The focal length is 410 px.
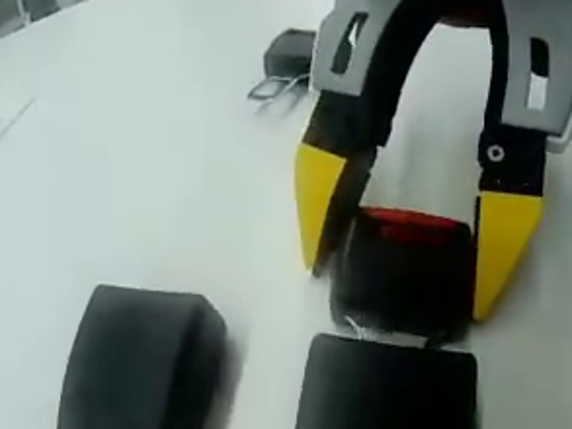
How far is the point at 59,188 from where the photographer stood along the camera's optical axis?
0.249 metres

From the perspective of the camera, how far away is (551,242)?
0.167 meters

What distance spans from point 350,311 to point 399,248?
2.8 centimetres

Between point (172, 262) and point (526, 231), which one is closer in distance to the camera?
point (526, 231)

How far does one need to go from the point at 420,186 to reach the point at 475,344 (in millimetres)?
88

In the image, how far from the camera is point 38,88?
0.402 m

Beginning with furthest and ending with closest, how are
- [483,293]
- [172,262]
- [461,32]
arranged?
[461,32] > [172,262] > [483,293]

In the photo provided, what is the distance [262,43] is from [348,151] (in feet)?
0.756

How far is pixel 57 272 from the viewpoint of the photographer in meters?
0.199

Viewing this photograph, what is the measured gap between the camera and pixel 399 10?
147 mm

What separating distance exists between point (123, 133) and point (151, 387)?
0.207 meters

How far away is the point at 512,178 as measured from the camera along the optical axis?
128 millimetres

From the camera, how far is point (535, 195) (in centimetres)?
12.5

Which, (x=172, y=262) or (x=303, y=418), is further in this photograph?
(x=172, y=262)

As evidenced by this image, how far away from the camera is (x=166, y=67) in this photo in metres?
0.344

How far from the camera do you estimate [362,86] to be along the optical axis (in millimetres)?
156

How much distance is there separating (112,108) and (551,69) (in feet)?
0.985

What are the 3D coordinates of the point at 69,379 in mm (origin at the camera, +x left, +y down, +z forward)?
(79, 52, 124)

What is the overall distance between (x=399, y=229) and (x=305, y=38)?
0.191 meters

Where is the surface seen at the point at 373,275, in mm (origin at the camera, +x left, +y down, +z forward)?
(-30, 21, 138)

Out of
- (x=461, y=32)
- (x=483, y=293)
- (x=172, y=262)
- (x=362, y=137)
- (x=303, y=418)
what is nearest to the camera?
(x=303, y=418)

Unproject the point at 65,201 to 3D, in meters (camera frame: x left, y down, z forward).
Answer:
(0.140, -0.015, 0.238)

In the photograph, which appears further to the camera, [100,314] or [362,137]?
[362,137]
